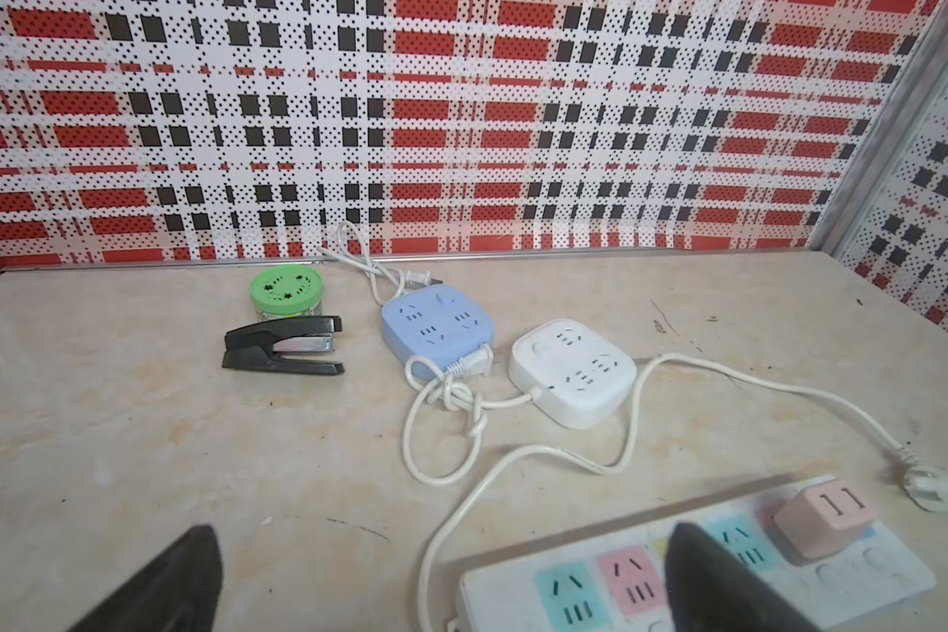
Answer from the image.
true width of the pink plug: 51 mm
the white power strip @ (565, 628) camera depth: 253 mm
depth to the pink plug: 266 mm
